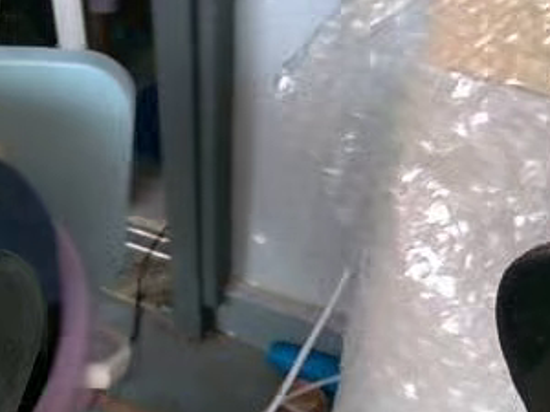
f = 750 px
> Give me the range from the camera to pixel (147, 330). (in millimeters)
1028
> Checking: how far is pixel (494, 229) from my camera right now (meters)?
0.187
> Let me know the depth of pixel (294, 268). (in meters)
0.899
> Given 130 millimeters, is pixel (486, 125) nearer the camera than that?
No
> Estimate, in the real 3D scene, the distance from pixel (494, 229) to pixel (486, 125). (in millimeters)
27
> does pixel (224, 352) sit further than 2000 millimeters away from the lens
No
